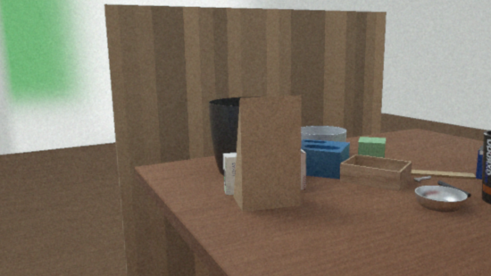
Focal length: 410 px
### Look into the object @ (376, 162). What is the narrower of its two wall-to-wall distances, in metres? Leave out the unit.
0.079

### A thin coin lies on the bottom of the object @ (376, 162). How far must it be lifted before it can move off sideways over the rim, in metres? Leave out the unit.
0.034

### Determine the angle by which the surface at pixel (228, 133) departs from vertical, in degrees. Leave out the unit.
3

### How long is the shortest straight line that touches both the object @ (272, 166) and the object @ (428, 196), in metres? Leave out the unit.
0.188

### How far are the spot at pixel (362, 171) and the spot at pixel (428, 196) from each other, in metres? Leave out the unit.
0.125

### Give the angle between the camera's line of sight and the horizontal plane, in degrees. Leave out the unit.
12

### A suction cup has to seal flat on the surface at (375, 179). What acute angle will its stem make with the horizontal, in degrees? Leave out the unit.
0

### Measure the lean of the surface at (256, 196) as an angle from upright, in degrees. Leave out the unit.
0

